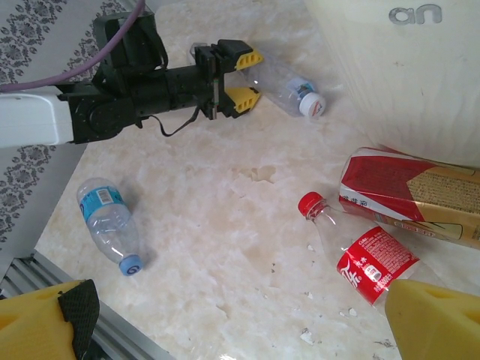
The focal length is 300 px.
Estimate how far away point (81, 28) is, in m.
0.73
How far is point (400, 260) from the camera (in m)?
0.25
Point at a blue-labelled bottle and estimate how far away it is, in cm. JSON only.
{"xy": [109, 221], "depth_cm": 48.0}
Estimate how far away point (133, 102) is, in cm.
36.1
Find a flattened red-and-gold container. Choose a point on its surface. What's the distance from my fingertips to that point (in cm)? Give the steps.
Where the fingertips would meet: pixel (242, 294), depth ≈ 9.3 cm
Flattened red-and-gold container: pixel (404, 192), depth ≈ 26.5 cm
Ahead = object depth - fingertip depth = 26.5 - 9.3 = 17.2 cm
Right of the fingertips ≈ 14.8 cm
Down from the fingertips ≈ -2.7 cm
Total distance = sqrt(ahead^2 + right^2 + down^2) = sqrt(17.2^2 + 14.8^2 + (-2.7)^2) = 22.9 cm
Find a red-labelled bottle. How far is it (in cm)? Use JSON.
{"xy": [361, 255], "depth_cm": 26.6}
